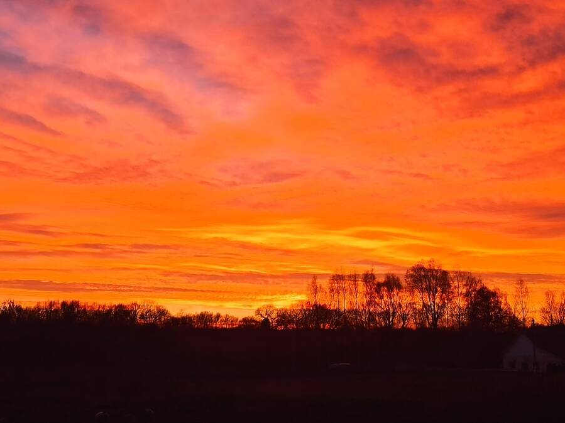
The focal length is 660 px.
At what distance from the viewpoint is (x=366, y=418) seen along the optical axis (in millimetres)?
27074

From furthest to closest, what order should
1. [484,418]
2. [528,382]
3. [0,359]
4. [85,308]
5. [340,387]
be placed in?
[85,308], [0,359], [340,387], [528,382], [484,418]

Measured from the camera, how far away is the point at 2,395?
3855 centimetres

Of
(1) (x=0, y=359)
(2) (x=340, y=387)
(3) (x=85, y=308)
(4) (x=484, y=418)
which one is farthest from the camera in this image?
(3) (x=85, y=308)

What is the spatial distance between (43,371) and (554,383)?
3977cm

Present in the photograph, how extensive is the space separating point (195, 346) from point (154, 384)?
66.6 ft

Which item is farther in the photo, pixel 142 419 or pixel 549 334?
pixel 549 334

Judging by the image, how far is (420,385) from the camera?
4295cm

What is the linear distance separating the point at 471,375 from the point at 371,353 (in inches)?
903

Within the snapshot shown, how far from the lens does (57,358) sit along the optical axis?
60920 millimetres

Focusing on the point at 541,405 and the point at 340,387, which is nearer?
the point at 541,405

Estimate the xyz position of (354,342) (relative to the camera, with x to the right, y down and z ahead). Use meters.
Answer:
(8.46, 15.56, 77.70)

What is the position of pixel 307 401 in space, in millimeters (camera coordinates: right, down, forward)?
(1235, 9367, 32304)

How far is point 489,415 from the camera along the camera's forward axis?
2627 cm

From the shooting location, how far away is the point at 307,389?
141 ft

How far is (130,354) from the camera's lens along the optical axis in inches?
2500

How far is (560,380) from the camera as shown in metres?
38.8

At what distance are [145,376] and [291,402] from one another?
2456cm

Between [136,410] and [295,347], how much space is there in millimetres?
43676

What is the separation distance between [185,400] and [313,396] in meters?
6.92

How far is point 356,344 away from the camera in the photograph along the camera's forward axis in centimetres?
7745

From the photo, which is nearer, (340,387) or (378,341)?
(340,387)

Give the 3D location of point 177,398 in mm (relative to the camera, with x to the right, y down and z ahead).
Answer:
(-5581, 9988, 35059)
